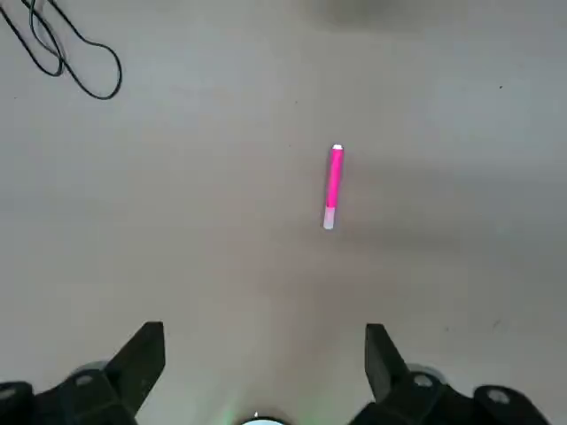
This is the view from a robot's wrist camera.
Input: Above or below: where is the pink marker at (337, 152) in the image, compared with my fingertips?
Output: above
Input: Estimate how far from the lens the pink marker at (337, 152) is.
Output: 51.8 centimeters
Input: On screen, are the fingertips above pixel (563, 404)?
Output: yes
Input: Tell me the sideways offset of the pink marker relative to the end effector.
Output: 8.1 centimeters to the right
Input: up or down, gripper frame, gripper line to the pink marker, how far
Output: 10.1 centimeters up
